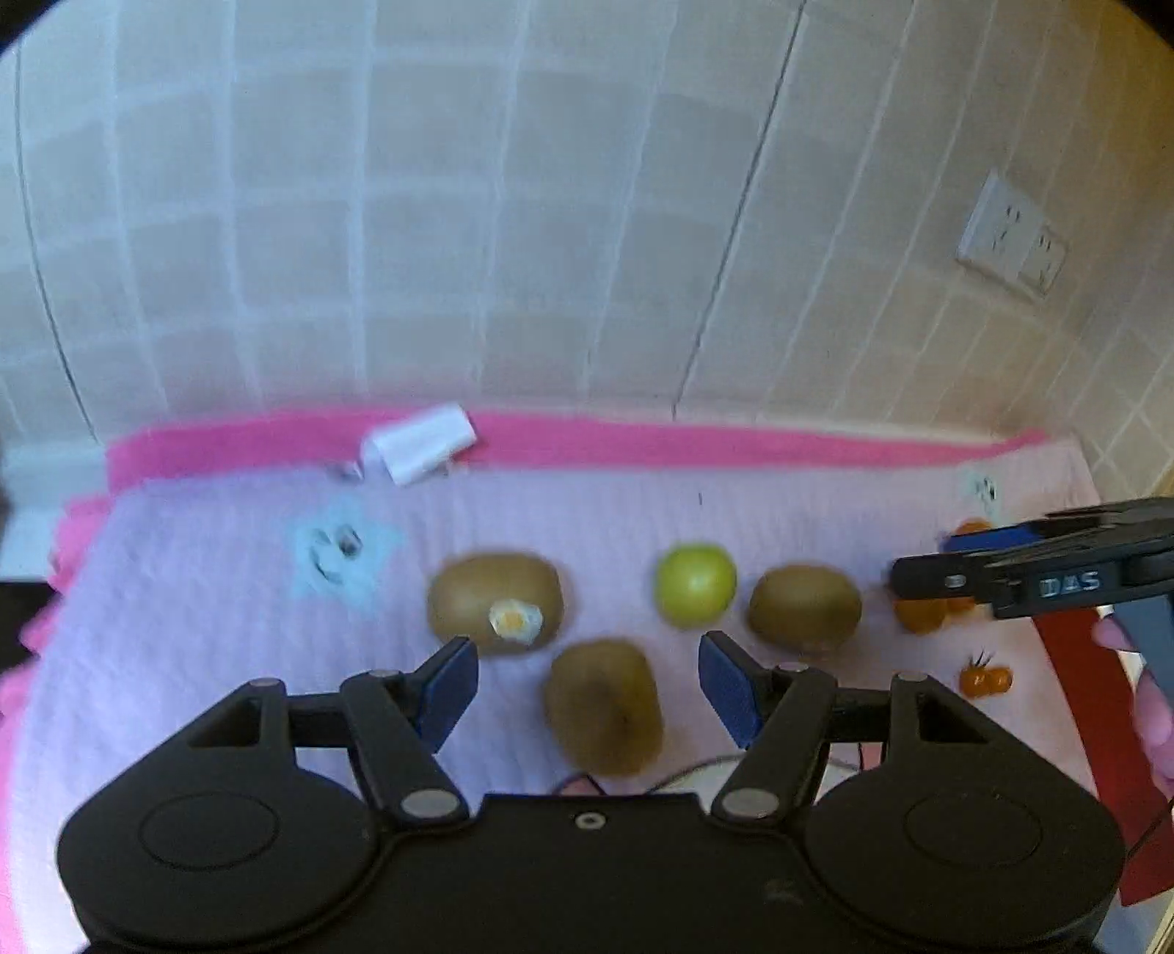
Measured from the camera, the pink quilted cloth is 22.1 centimetres away.
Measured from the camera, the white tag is 31.9 centimetres away.
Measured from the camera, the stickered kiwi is 25.0 centimetres away.
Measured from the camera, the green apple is 29.0 centimetres away.
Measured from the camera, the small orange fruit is 29.9 centimetres away.
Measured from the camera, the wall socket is 31.6 centimetres away.
